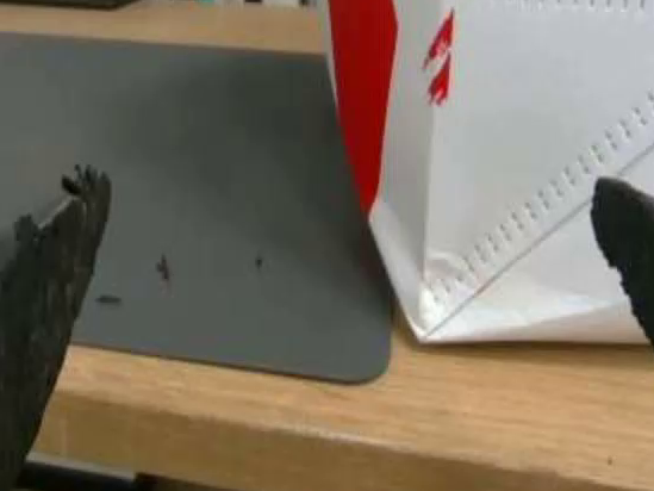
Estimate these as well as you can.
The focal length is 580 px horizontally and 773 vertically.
nearer the camera, the surface at [193, 145] or the surface at [430, 433] = The surface at [430, 433].
distance the surface at [356, 356] to the surface at [6, 172] = 28 centimeters.
camera depth of the surface at [437, 82] = 24 centimeters.
the surface at [428, 323] depth (from camera) = 27 centimeters.
less depth (the surface at [446, 205] vs the surface at [6, 172]) = The surface at [446, 205].
the surface at [356, 356] depth from viewpoint = 27 centimeters.
the surface at [193, 145] to the surface at [430, 433] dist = 27 centimeters.
